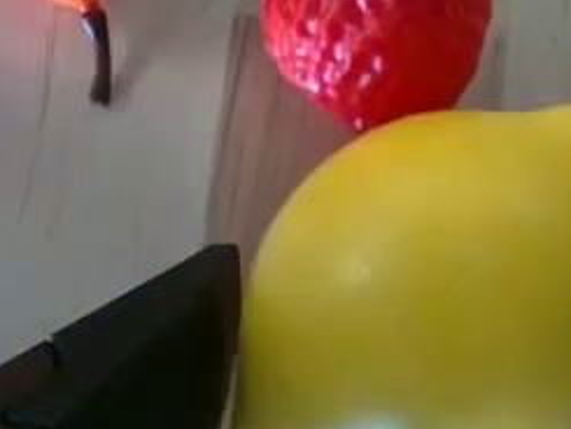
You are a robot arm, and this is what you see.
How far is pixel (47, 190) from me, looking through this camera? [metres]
0.120 m.

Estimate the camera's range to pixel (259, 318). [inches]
3.5 in.

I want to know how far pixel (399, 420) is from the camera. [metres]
0.081 m.

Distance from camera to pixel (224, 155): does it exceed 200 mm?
No.

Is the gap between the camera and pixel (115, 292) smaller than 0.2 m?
Yes.

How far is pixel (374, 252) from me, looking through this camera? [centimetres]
8.1 cm.

